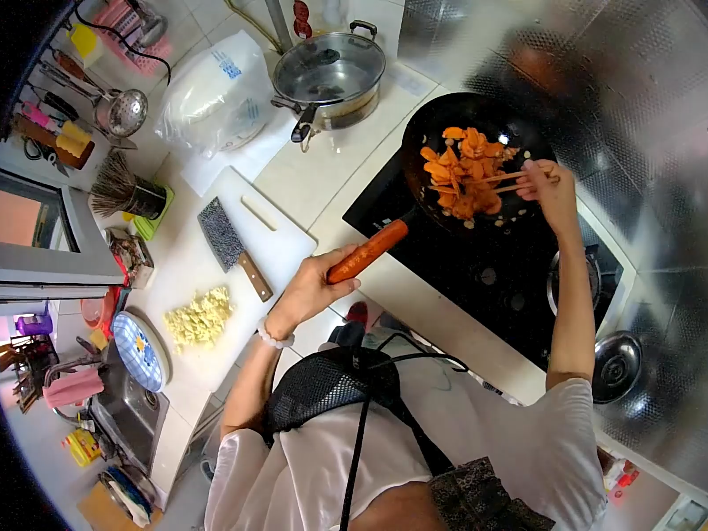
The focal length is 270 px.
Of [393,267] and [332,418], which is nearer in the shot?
[332,418]

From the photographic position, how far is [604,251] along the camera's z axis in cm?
52.3

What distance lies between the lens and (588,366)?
9.85 inches

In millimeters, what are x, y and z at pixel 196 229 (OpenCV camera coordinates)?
(-404, -89, 603)

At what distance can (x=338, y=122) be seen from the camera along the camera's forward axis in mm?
614

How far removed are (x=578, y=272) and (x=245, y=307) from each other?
0.621 m

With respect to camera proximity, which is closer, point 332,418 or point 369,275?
point 332,418

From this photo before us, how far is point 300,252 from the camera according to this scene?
1.902ft

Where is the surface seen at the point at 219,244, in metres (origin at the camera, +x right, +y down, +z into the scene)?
(-0.322, -0.049, 0.590)

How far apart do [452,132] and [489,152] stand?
0.291 feet

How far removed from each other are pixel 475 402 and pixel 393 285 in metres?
0.307

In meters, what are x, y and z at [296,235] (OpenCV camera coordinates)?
(-0.127, -0.065, 0.583)

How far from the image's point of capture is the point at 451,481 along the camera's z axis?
0.469 ft

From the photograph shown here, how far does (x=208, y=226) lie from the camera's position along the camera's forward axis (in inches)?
23.38

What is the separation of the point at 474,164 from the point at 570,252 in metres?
0.299

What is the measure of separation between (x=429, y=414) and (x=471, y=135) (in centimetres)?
52.8

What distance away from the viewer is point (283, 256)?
576mm

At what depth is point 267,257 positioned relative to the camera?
0.576 m

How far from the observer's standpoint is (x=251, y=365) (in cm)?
32.9

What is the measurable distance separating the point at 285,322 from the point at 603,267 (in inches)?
31.68
